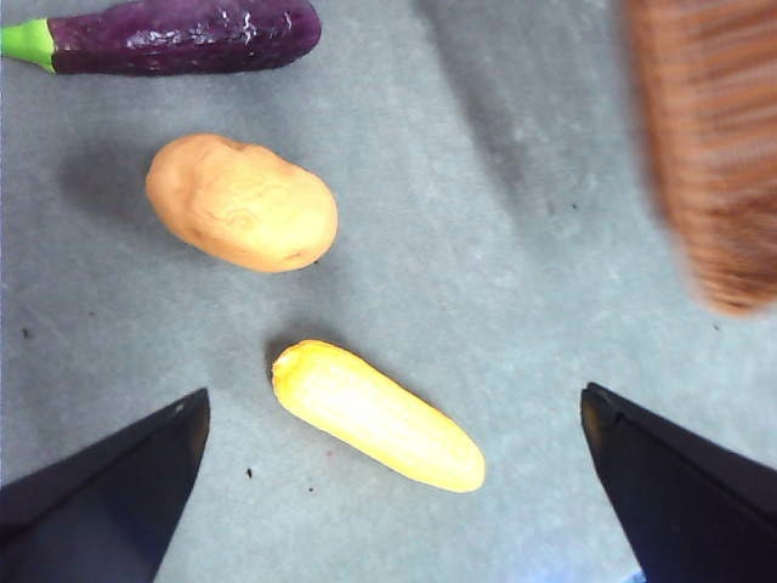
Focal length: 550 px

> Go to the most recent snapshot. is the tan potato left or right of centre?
Left
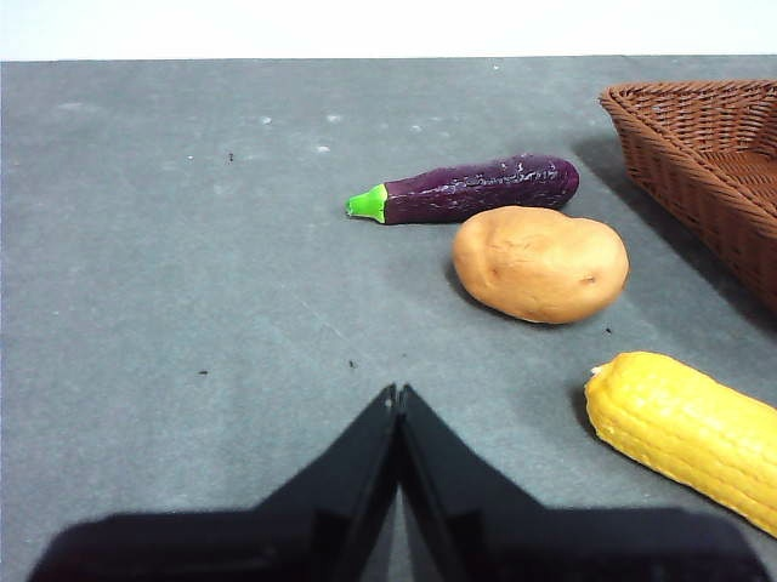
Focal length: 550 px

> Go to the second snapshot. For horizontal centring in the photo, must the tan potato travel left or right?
Left
